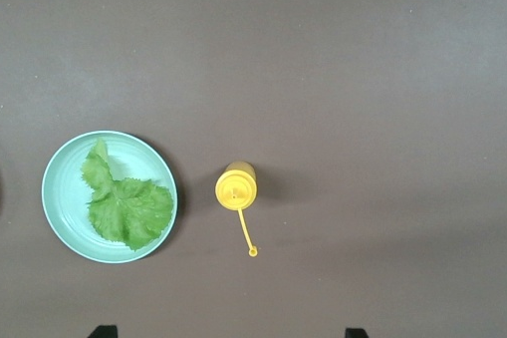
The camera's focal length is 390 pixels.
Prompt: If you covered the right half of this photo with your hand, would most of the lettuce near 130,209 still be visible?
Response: yes

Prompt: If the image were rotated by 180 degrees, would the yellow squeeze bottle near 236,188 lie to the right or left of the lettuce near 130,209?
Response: left

